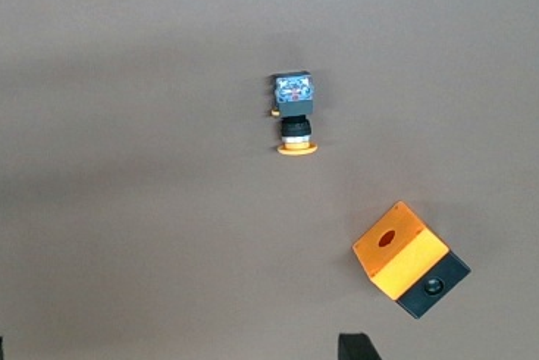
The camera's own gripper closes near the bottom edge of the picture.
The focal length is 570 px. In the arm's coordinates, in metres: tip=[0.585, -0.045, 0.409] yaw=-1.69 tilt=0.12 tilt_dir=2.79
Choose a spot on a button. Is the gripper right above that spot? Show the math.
Button: at (295, 115)
Spot straight below the gripper: (205, 102)
Offset right in the image ≈ 0.087 m
Offset up in the image ≈ -0.009 m
Image right, in the arm's axes = (cos(yaw), sin(yaw)) = (cos(-1.69), sin(-1.69)) = (-0.119, -0.993)
Image up, in the arm's axes = (-sin(yaw), cos(yaw)) = (0.993, -0.119)
Move = offset right × image right + offset up × image up = 0.087 × (-0.119, -0.993) + (-0.009) × (0.993, -0.119) = (-0.019, -0.085) m
Goal = tip + move = (0.585, -0.045) + (-0.019, -0.085) = (0.566, -0.130) m
Distance to move = √((-0.019)² + (-0.085)²) = 0.087 m
Lined up (within 0.02 m)? 0.087 ≥ 0.02, so no
